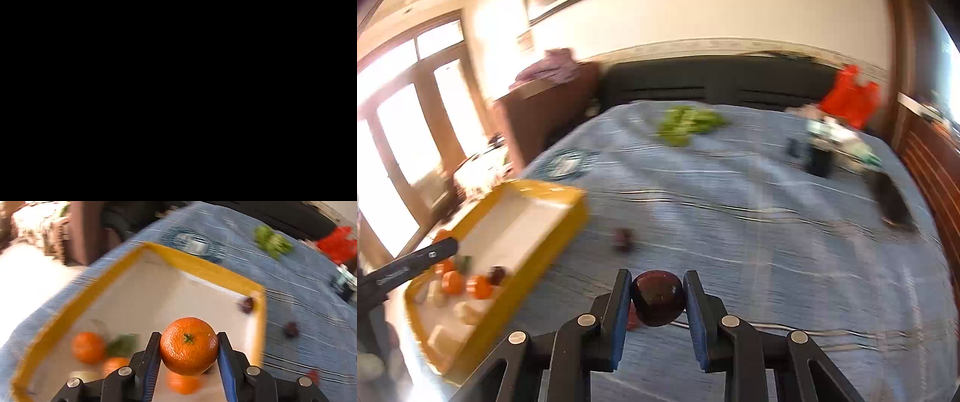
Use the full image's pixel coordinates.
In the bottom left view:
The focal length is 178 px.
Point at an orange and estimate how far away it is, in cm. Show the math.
Position in the image: (189, 345)
Opposite edges: (160, 346), (217, 346)
Apparent size = 217 − 160 = 57 px
Actual size ≈ 3.4 cm
Distance from the camera = focal length × actual size ÷ apparent size = 178 × 3.4 ÷ 57 = 10.6 cm
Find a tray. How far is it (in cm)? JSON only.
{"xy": [207, 267], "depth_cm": 29.7}
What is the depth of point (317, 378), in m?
0.20
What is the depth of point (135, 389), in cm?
6.6
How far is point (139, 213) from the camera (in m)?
1.18
